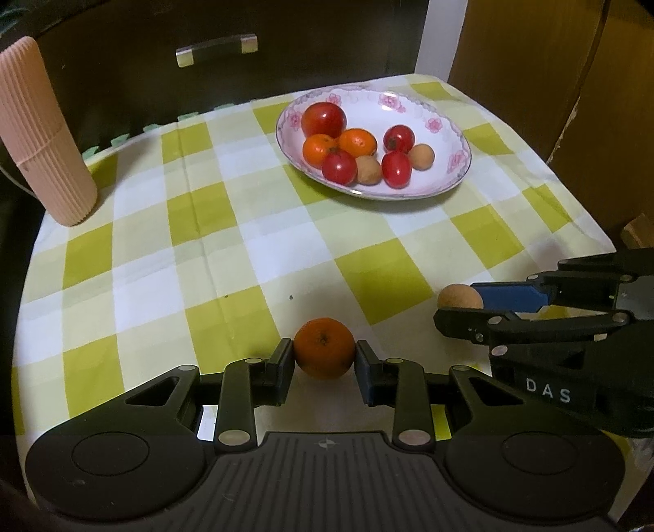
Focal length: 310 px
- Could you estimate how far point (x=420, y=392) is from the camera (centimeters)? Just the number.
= 8.1
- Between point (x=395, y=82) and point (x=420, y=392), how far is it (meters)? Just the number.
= 0.414
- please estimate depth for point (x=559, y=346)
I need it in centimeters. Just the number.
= 8.9
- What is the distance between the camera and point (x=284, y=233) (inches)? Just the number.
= 9.0
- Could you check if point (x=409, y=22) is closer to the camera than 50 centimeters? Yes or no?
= yes
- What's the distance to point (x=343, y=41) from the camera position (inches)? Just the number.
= 11.7
